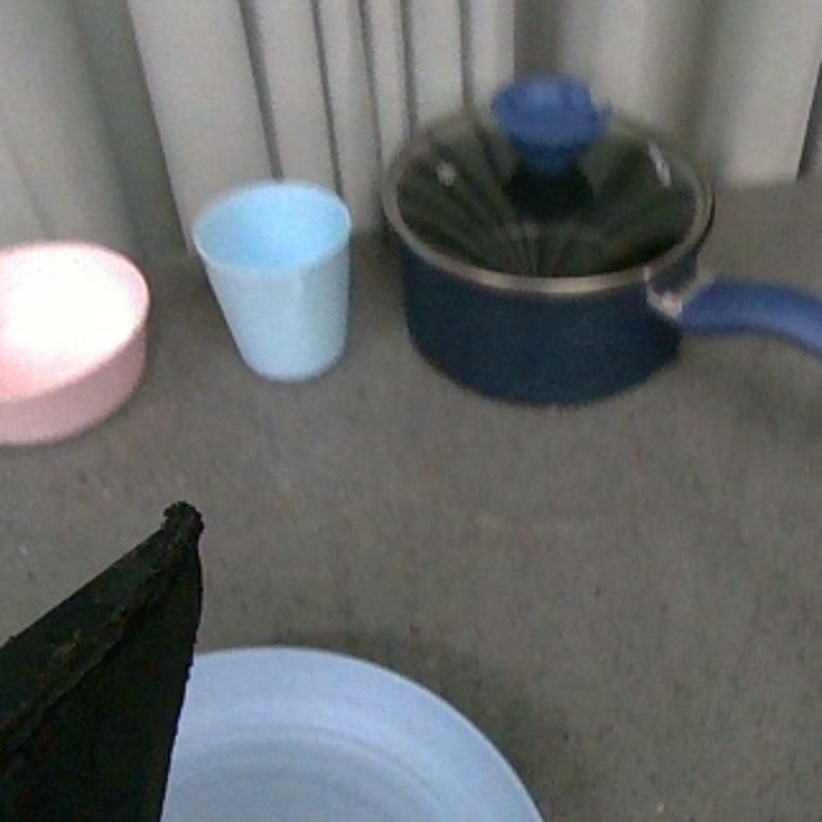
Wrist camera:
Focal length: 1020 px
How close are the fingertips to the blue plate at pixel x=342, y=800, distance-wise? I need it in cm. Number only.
31.7
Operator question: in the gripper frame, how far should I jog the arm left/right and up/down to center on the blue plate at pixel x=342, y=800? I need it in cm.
7.8 left, 26.4 down
